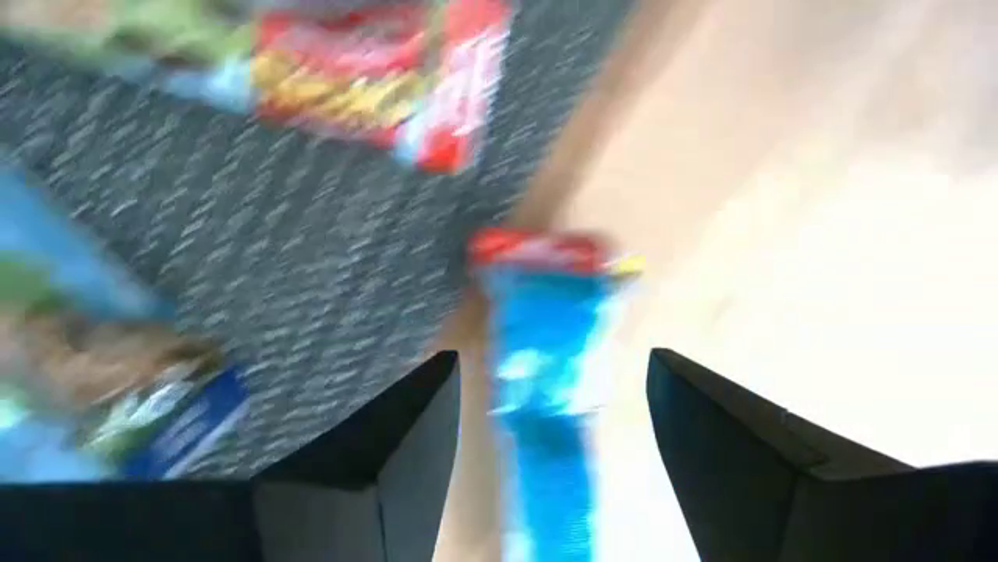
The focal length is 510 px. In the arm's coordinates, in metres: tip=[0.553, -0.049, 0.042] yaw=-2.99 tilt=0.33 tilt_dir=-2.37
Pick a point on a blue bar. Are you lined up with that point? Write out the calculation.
Blue bar: pixel (545, 392)
Spot straight below the gripper: (527, 341)
Gap right in the picture ~ 0.005 m
Gap up in the picture ~ -0.015 m
Picture right, in the arm's axes = (cos(yaw), sin(yaw)) = (cos(-2.99), sin(-2.99)) = (-0.989, -0.151)
Picture up, in the arm's axes = (-sin(yaw), cos(yaw)) = (0.151, -0.989)
Move = gap right * picture right + gap up * picture up = 0.005 * (-0.989, -0.151) + (-0.015) * (0.151, -0.989) = (-0.007, 0.014) m
Target = tip + move = (0.553, -0.049) + (-0.007, 0.014) = (0.546, -0.035) m
Length of the move = sqrt((-0.007)**2 + 0.014**2) = 0.016 m
Lined up (within 0.02 m)? 0.016 < 0.02, so yes
